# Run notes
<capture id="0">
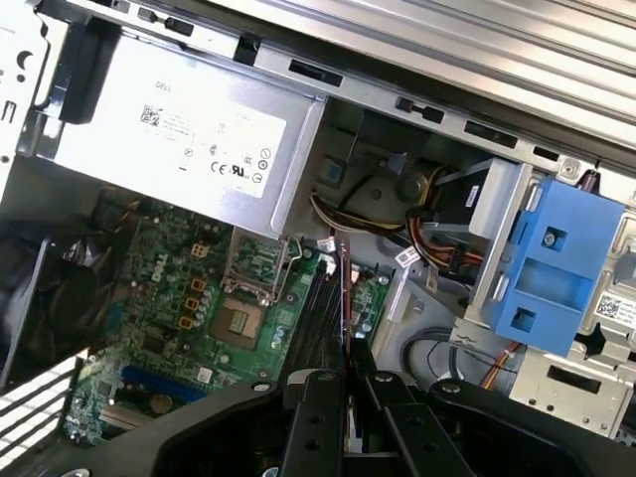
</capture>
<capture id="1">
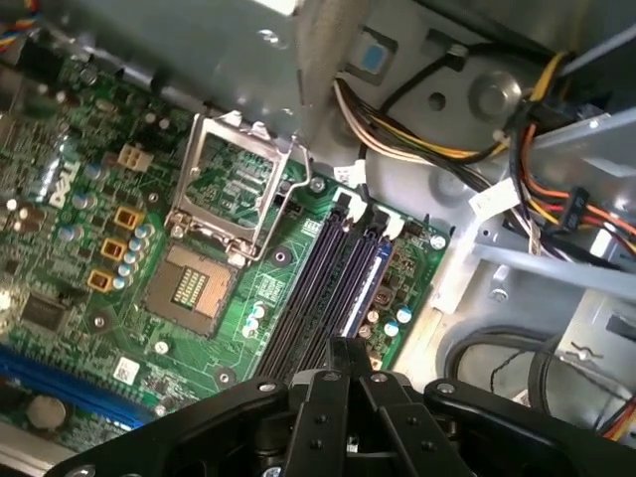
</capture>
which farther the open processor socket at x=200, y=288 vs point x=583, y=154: the open processor socket at x=200, y=288
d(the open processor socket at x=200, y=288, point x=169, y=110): 9.6 centimeters
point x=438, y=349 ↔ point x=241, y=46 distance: 20.0 centimeters
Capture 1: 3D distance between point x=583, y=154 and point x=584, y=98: 2.1 centimeters
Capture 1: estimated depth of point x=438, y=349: 23.4 centimeters
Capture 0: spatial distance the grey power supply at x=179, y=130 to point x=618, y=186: 22.8 centimeters
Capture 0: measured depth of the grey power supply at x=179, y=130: 20.7 centimeters
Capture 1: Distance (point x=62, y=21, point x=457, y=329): 25.2 centimeters
